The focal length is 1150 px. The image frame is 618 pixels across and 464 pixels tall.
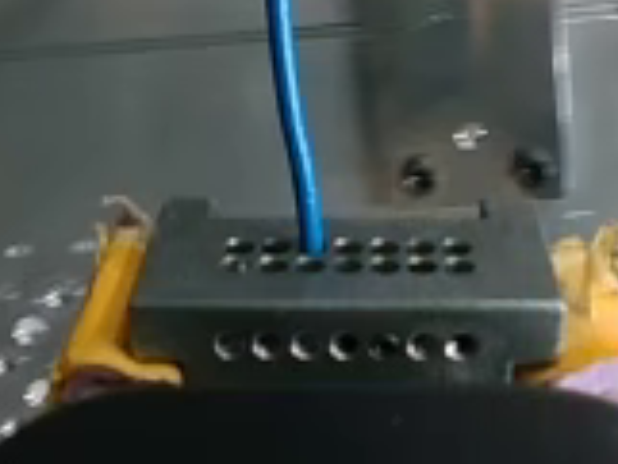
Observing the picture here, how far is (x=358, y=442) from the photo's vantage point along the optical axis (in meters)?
0.082

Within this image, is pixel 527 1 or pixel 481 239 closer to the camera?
pixel 481 239

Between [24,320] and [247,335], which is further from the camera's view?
[24,320]

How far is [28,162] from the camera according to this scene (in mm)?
326

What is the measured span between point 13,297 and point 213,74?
0.294ft

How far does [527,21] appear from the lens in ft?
0.982

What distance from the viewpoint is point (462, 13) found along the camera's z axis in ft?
0.985

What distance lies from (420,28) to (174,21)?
67 millimetres

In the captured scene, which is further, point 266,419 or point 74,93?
point 74,93

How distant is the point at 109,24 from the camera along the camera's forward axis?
0.312 m

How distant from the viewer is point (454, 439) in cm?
8.3

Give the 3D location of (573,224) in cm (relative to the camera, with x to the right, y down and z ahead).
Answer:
(7.4, -0.2, 31.8)

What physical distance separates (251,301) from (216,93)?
20.7 centimetres

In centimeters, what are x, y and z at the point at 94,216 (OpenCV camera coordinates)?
(-6.1, -0.4, 32.9)

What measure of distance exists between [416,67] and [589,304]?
0.191 m

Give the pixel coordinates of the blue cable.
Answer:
(282, 17)

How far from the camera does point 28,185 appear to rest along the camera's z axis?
32.8cm

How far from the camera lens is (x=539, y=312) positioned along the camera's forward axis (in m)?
0.112

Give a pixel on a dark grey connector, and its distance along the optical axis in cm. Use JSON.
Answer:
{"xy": [339, 324], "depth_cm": 11.4}
